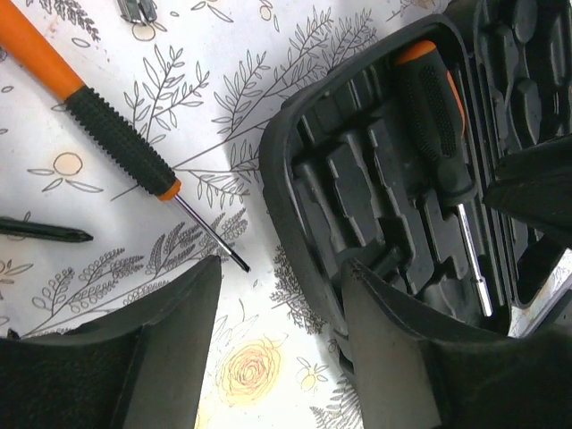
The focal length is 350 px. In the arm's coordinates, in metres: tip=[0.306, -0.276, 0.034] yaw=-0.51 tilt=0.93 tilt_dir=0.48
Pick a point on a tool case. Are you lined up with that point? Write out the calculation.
Tool case: at (350, 192)
Going straight down, the gripper lands at: (252, 253)
Offset right in the image ≈ 0.038 m
Offset up in the image ≈ 0.029 m
Image right, in the arm's axes = (cos(yaw), sin(yaw)) = (cos(-0.51), sin(-0.51)) = (0.873, -0.488)
Image up, in the arm's axes = (-sin(yaw), cos(yaw)) = (0.488, 0.873)
Move = offset right × image right + offset up × image up = 0.038 × (0.873, -0.488) + 0.029 × (0.488, 0.873) = (0.047, 0.007) m
Target = tip + move = (0.306, -0.276) + (0.047, 0.007) = (0.353, -0.269) m
Distance to move = √(0.047² + 0.007²) = 0.048 m
Lined up (within 0.02 m)? 0.048 ≥ 0.02, so no
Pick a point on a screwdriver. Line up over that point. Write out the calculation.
Screwdriver: at (22, 40)
Going straight down, the gripper lands at: (252, 253)
Offset right in the image ≈ -0.081 m
Offset up in the image ≈ 0.077 m
Image right, in the arm's axes = (cos(yaw), sin(yaw)) = (cos(-0.51), sin(-0.51)) = (0.873, -0.488)
Image up, in the arm's axes = (-sin(yaw), cos(yaw)) = (0.488, 0.873)
Move = offset right × image right + offset up × image up = -0.081 × (0.873, -0.488) + 0.077 × (0.488, 0.873) = (-0.033, 0.107) m
Target = tip + move = (0.306, -0.276) + (-0.033, 0.107) = (0.273, -0.169) m
Distance to move = √((-0.033)² + 0.107²) = 0.112 m
Already lined up (within 0.02 m)? 0.112 ≥ 0.02, so no
